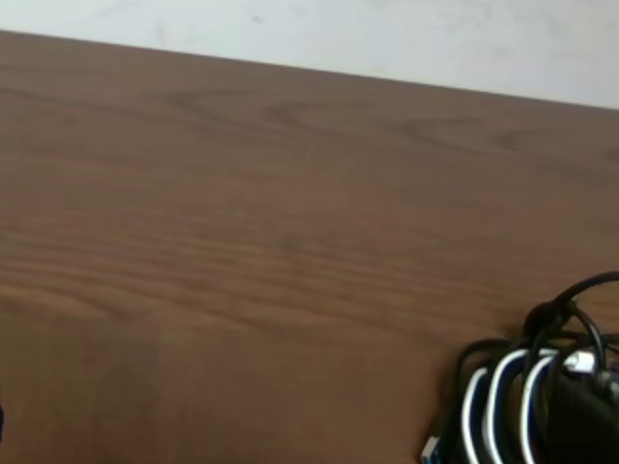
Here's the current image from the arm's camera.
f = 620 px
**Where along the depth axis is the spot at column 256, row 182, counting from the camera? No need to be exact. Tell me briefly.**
The spot at column 256, row 182 sits about 43 cm away.

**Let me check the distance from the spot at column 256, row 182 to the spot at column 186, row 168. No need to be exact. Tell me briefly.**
roughly 5 cm

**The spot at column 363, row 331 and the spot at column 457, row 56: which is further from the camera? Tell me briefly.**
Farther: the spot at column 457, row 56

